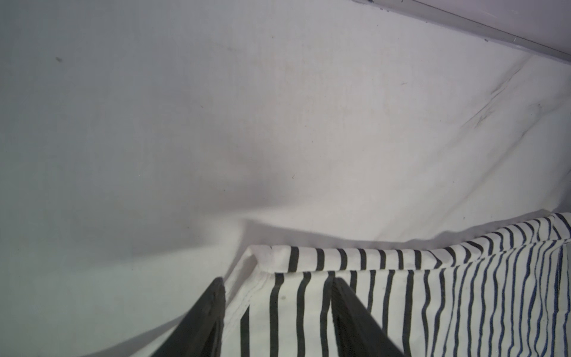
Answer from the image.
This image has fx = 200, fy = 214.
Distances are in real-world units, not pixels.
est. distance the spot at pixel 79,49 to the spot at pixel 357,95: 155 millimeters
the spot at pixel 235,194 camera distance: 118 millimeters
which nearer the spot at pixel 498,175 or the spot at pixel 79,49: The spot at pixel 79,49
